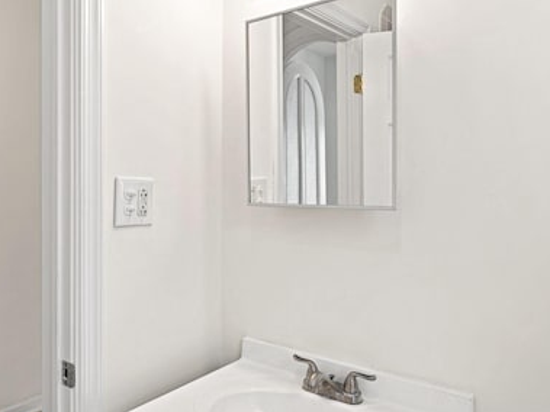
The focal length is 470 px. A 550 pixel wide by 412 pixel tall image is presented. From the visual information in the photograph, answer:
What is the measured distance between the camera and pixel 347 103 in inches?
47.1

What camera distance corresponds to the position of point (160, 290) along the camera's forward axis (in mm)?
1252

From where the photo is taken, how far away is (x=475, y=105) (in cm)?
109

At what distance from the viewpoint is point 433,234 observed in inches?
44.9

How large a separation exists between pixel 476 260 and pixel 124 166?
0.84 m

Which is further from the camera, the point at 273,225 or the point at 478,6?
the point at 273,225

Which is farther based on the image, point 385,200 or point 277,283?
point 277,283

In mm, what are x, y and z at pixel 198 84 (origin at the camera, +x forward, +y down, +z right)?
(1362, -356, -230)

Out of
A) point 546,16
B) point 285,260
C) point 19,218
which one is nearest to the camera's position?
point 546,16

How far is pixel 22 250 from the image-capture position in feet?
8.01

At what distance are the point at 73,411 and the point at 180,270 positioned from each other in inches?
17.5

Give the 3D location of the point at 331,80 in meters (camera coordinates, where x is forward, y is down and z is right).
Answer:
(1.21, -0.32, 0.14)

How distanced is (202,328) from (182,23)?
2.93ft

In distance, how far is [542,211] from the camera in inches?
40.3

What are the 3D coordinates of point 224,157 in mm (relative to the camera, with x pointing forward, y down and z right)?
(1458, -152, -163)

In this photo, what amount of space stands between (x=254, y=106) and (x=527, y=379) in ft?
3.01

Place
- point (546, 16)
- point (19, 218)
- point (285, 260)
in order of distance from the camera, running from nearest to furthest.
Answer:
point (546, 16)
point (285, 260)
point (19, 218)

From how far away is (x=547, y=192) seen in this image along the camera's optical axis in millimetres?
1018

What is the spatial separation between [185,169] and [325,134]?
405 millimetres

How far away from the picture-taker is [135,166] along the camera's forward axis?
117 cm

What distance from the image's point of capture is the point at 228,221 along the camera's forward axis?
1460 millimetres

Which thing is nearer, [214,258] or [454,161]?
[454,161]

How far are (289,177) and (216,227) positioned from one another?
0.31 m
